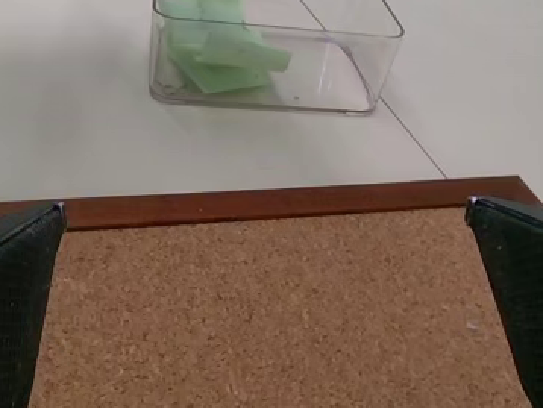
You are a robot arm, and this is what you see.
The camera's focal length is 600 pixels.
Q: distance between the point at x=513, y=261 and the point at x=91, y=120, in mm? 275 mm
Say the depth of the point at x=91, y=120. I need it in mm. 324 mm
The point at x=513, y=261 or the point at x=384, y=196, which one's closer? The point at x=513, y=261
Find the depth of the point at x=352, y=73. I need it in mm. 376 mm
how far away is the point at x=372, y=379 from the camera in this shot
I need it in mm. 225 mm
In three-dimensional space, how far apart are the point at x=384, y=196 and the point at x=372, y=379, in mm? 107 mm
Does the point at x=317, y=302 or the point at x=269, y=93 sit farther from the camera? The point at x=269, y=93
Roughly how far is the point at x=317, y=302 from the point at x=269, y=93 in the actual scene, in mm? 162 mm
